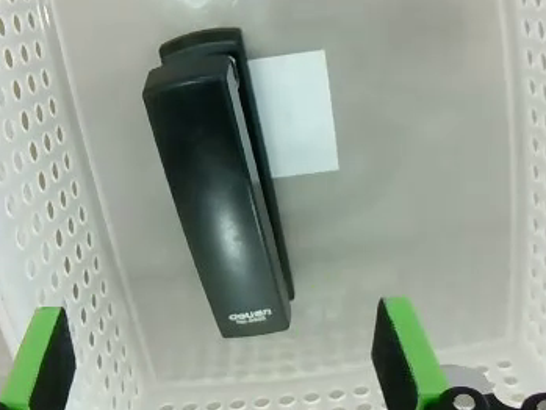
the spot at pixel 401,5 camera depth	8.3 inches
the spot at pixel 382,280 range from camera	10.0 inches
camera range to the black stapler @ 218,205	7.5 inches
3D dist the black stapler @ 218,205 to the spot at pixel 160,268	3.1 inches
